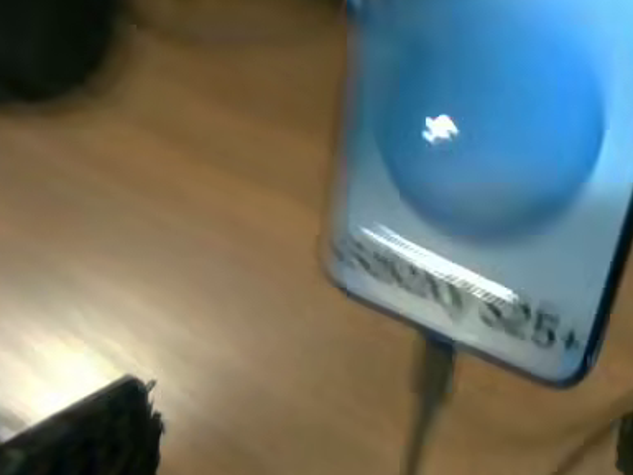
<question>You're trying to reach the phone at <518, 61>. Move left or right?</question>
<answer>Right.</answer>
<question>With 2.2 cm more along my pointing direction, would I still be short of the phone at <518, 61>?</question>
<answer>Yep.</answer>
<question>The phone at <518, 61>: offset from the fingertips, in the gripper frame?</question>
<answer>Right by 2.6 cm, up by 5.4 cm, forward by 4.4 cm.</answer>
